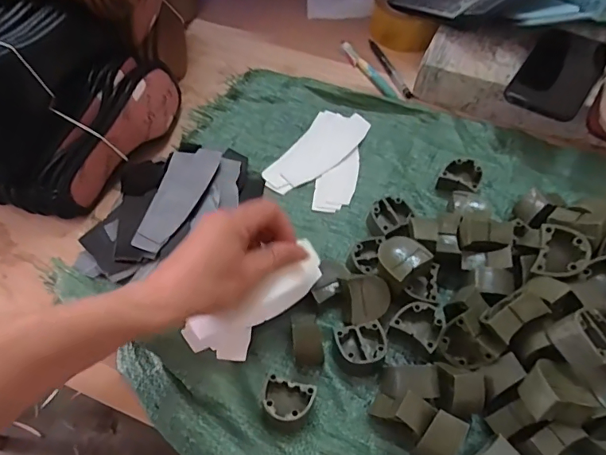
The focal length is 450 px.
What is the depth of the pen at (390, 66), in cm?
62.6
